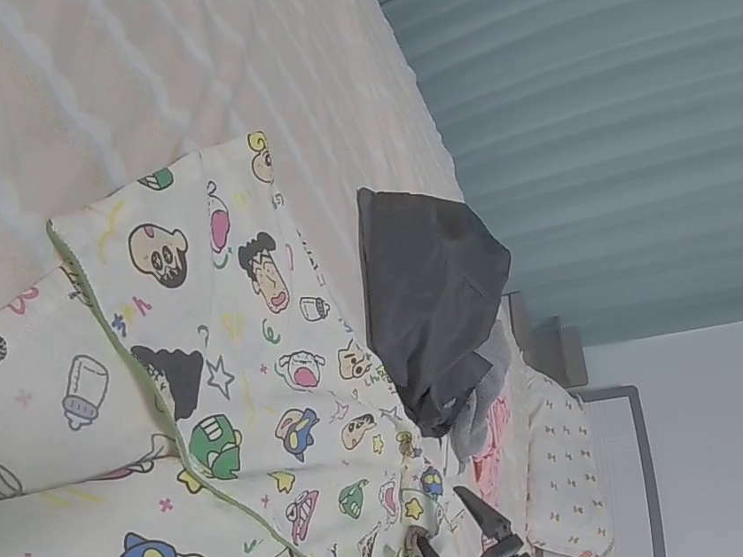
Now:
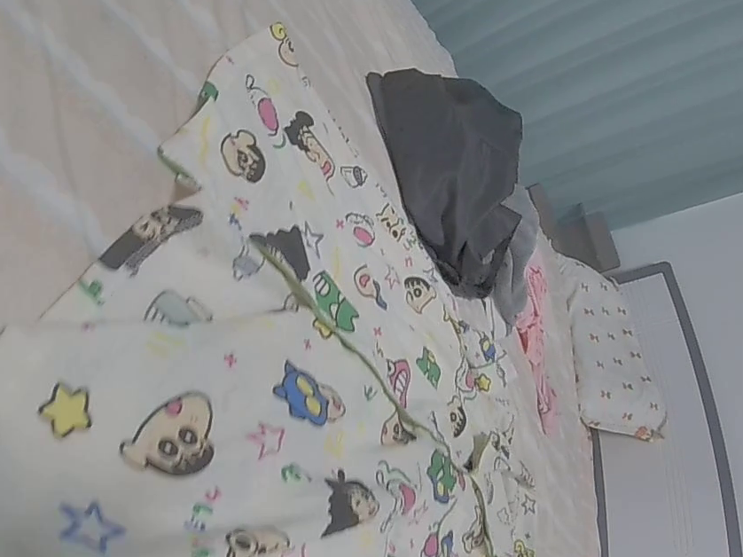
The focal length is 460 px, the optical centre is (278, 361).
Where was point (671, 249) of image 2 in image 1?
[642, 374]
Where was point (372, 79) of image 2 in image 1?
[363, 195]
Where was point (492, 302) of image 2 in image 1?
[448, 441]
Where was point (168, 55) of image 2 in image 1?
[124, 175]
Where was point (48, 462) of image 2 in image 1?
out of view
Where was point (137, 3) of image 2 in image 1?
[102, 107]
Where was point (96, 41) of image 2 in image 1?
[36, 158]
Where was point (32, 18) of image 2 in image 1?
out of view
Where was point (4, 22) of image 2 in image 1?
out of view
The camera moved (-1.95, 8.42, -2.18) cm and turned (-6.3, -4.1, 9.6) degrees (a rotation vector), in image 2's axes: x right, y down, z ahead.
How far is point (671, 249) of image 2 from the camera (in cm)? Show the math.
In image 1: (642, 374)
Lens distortion: too large to triangulate
Estimated depth ≈ 157.3 cm
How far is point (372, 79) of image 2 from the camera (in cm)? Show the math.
In image 1: (363, 195)
Lens distortion: too large to triangulate
Estimated depth ≈ 53.8 cm
